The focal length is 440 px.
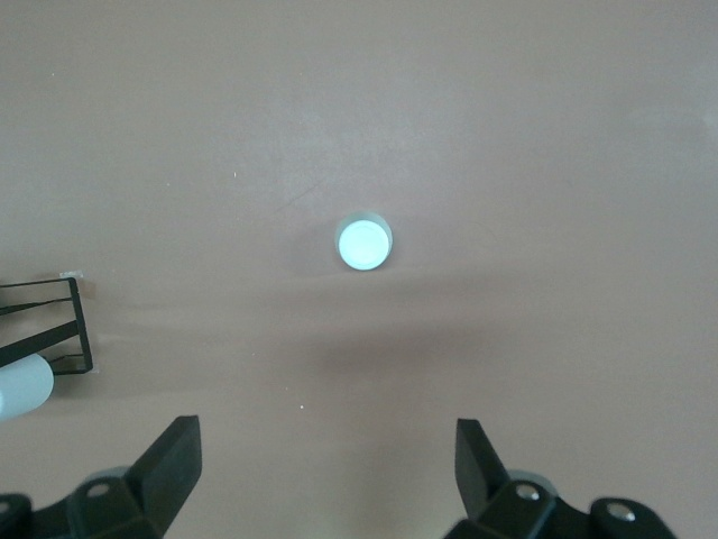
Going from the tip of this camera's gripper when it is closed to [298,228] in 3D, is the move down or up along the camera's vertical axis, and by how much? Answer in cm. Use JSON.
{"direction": "up", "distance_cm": 11.5}

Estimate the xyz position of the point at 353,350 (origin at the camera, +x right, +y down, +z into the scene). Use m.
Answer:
(-0.011, 0.108, 0.589)

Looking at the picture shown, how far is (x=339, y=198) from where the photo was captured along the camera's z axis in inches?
22.09

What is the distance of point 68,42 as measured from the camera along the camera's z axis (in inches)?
21.02

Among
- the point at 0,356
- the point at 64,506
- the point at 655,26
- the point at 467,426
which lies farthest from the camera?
the point at 655,26

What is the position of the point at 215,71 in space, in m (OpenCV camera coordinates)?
(-0.182, -0.250, 0.539)

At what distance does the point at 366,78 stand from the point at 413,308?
30.0 centimetres

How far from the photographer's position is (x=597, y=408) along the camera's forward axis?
1.969ft

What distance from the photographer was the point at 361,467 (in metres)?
0.612

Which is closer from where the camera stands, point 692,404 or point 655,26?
point 655,26

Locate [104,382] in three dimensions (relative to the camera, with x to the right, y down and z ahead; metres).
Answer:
(-0.354, 0.153, 0.594)

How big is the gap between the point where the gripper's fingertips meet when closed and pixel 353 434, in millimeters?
472

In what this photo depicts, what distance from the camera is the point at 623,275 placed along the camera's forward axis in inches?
22.63

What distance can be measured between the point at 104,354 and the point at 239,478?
0.837 ft

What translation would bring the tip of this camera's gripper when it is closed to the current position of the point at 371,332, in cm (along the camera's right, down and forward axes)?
(2.4, 2.3, 42.2)

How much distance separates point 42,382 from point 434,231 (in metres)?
0.512

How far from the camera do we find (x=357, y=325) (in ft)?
1.916

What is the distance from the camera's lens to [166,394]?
596 millimetres

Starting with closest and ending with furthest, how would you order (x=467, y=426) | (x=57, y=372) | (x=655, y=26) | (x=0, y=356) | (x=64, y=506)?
1. (x=64, y=506)
2. (x=467, y=426)
3. (x=0, y=356)
4. (x=655, y=26)
5. (x=57, y=372)

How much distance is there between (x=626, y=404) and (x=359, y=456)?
38.0 cm

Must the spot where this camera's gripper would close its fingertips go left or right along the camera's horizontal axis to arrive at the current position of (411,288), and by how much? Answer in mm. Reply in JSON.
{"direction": "right", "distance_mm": 76}

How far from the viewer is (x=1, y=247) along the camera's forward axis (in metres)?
0.568

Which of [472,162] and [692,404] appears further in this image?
[692,404]

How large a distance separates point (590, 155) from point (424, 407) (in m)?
0.398

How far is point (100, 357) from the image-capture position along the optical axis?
1.932ft

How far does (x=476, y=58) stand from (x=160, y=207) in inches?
17.44

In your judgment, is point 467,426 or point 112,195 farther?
point 112,195
